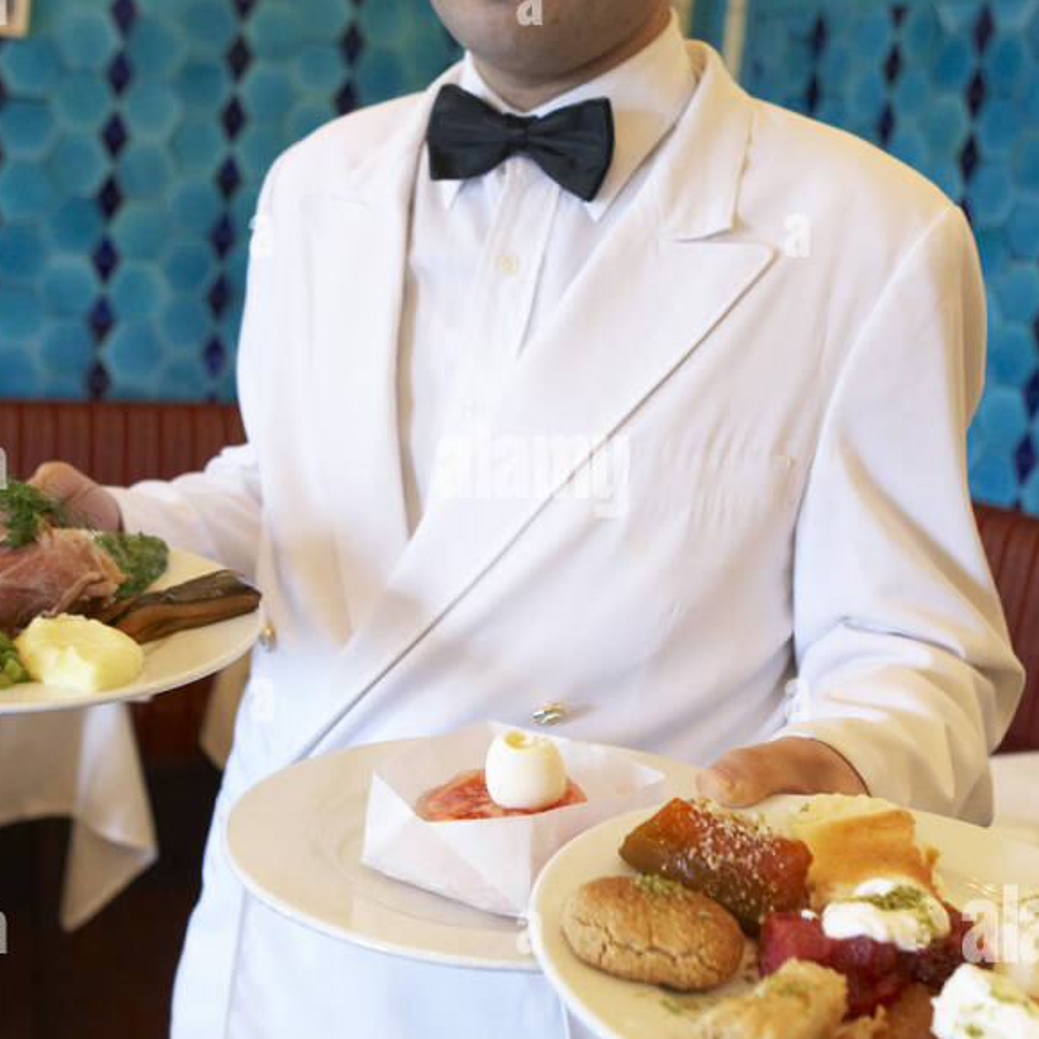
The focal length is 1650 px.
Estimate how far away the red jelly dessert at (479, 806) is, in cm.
135.0
